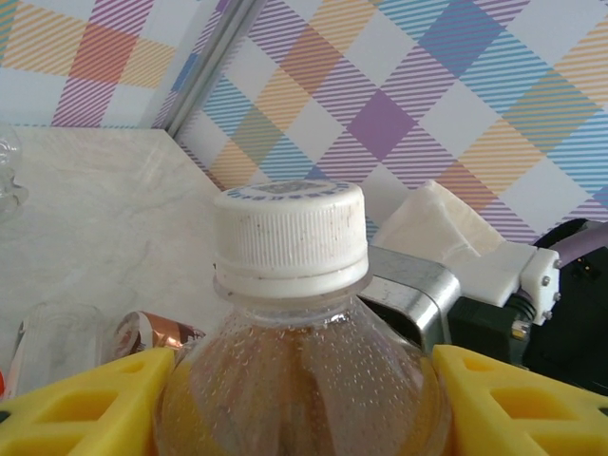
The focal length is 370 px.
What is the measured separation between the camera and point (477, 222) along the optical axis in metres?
0.576

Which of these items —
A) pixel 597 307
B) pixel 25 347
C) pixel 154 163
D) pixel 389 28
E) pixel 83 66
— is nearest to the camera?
pixel 597 307

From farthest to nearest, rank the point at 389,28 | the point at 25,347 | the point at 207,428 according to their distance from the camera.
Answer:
the point at 389,28 > the point at 25,347 > the point at 207,428

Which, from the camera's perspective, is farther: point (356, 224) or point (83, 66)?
point (83, 66)

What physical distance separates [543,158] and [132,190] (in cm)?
62.9

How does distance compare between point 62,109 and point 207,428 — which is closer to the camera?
point 207,428

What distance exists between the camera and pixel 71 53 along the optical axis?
20.43 inches

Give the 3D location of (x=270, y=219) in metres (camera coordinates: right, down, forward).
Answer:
(-0.006, -0.002, 0.073)

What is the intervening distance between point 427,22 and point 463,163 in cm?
22.8

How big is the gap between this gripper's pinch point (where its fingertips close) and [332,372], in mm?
22

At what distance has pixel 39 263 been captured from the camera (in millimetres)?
401

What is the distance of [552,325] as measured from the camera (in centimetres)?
15.9

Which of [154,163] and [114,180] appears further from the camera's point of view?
[154,163]

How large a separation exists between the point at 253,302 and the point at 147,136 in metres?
0.727

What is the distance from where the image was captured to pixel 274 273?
0.242ft

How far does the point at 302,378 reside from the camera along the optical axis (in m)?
0.072

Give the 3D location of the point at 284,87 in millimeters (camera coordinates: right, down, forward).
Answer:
(-26, -265, 697)

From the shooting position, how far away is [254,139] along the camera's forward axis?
29.39 inches

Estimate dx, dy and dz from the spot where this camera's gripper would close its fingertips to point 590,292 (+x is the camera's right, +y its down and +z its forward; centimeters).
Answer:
(11.8, -0.9, 5.8)

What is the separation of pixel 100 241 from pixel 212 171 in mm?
367

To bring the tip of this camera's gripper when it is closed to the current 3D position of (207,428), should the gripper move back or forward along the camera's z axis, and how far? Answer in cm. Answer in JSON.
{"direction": "back", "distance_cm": 2.3}

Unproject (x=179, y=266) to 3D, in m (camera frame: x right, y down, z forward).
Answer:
(-0.170, 0.053, 0.530)

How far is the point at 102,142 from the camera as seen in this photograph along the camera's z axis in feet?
2.020

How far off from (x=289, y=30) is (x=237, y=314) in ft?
2.284

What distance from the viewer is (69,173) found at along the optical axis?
0.522 metres

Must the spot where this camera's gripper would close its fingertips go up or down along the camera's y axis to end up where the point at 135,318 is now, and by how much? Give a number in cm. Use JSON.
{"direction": "down", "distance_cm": 5.2}

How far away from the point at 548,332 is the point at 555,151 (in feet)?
1.638
